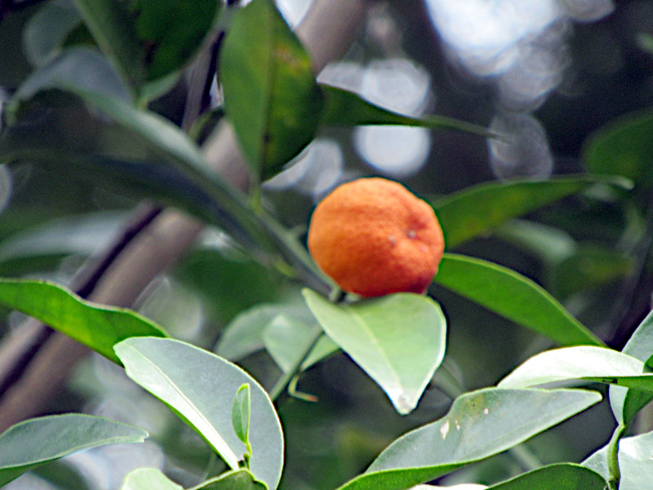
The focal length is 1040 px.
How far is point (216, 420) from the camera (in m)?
0.261
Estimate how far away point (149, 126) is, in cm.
37.7
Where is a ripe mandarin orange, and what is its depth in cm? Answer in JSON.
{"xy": [375, 238], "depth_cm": 33.4}
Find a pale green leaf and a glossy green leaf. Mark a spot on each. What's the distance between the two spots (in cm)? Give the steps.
Pale green leaf: at (388, 340), depth ~ 29.9 cm
Glossy green leaf: at (504, 203), depth ~ 38.6 cm
Difference across the image ~ 6.4 cm
Depth difference = 38.6 - 29.9 = 8.7 cm
Total distance = sqrt(difference across the image**2 + depth difference**2) = sqrt(6.4**2 + 8.7**2) = 10.8 cm
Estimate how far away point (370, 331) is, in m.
0.304
